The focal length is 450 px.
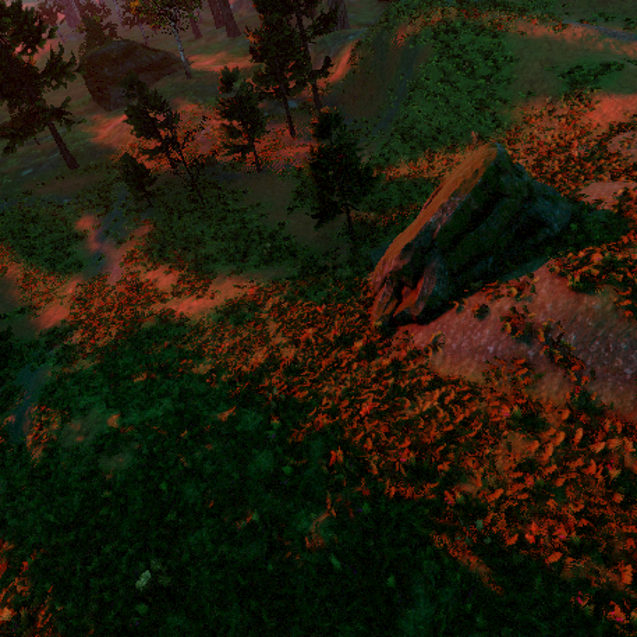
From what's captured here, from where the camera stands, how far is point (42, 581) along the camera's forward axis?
11.0 meters

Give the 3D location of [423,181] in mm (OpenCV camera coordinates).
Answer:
(5164, -6782, 21351)

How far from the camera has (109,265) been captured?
2486 centimetres

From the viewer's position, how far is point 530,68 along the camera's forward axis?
21.2 metres

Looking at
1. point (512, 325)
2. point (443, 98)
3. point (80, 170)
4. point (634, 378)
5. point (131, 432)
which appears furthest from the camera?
point (80, 170)

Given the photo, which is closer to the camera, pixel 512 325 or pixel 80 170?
pixel 512 325

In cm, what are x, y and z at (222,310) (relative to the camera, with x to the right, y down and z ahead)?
(-399, -42, 1878)

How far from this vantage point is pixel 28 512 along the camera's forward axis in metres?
13.0

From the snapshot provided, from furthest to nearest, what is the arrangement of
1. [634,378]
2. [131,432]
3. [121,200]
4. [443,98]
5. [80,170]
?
[80,170], [121,200], [443,98], [131,432], [634,378]

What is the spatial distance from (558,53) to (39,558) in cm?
2834

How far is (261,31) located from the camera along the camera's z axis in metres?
26.7

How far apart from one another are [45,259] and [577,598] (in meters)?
30.0

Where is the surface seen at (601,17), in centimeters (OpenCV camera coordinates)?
(1619, -1725, 2370)

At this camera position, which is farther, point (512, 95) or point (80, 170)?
point (80, 170)

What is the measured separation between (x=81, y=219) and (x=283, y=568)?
2799 centimetres

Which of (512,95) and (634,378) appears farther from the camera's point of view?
(512,95)

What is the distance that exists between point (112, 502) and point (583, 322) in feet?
39.7

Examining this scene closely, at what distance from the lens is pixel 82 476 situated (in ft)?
43.4

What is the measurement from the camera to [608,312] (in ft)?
30.1

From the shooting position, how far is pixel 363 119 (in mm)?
30063

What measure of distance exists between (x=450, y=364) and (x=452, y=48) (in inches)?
836

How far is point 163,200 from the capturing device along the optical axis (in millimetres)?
27493

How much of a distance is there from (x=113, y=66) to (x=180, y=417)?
38007mm
